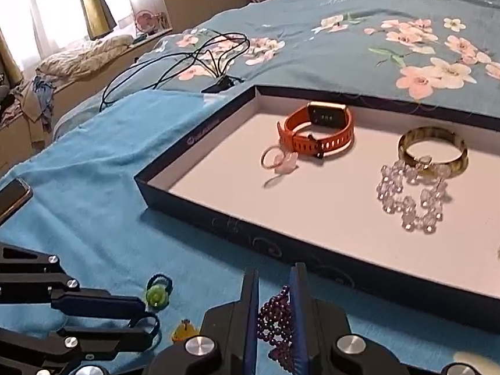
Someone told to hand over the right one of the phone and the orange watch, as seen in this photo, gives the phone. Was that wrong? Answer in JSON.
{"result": "yes"}

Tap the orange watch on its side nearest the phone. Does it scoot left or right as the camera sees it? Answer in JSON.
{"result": "right"}

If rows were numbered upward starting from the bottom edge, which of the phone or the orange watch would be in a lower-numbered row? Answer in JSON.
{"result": "the phone"}

